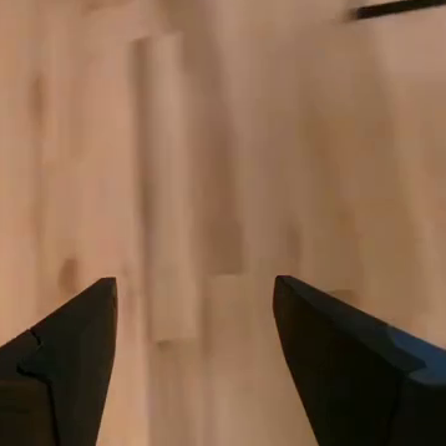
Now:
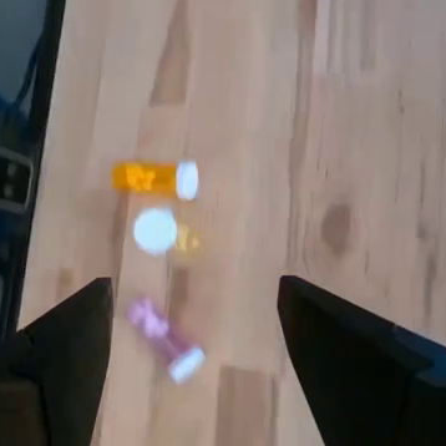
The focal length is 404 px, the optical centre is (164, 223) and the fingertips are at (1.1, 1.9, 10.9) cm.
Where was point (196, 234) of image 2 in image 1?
out of view
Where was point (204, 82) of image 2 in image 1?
out of view
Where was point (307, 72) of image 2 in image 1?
[40, 163]
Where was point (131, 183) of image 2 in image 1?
out of view
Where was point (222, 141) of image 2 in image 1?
out of view
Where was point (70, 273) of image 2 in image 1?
out of view
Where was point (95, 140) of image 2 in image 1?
out of view
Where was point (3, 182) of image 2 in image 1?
out of view
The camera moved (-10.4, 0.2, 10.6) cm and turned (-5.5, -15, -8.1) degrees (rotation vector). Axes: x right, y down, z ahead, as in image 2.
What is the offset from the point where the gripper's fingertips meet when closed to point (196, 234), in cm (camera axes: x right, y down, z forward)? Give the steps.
Match in image 1: out of view, so can't triangulate
Estimated depth ≈ 29.6 cm
Right of the camera = (x − centre x) × depth ÷ focal length = (196 − 164) × 29.6 ÷ 404 = 2.3 cm
Down from the camera = (y − centre y) × depth ÷ focal length = (234 − 223) × 29.6 ÷ 404 = 0.8 cm
Offset = (right, down, depth) − fingertips = (2.3, 0.8, 29.6) − (1.1, 1.9, 10.9) = (1.2, -1.1, 18.7) cm
Is that point where the fingertips would close? no
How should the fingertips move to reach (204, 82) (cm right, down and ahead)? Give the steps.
Match in image 1: out of view, so can't triangulate
Estimated depth ≈ 31.0 cm
Right of the camera = (x − centre x) × depth ÷ focal length = (204 − 164) × 31.0 ÷ 404 = 3.1 cm
Down from the camera = (y − centre y) × depth ÷ focal length = (82 − 223) × 31.0 ÷ 404 = -10.8 cm
Offset = (right, down, depth) − fingertips = (3.1, -10.8, 31.0) − (1.1, 1.9, 10.9) = (2.0, -12.7, 20.1) cm
Is that point where the fingertips would close? no
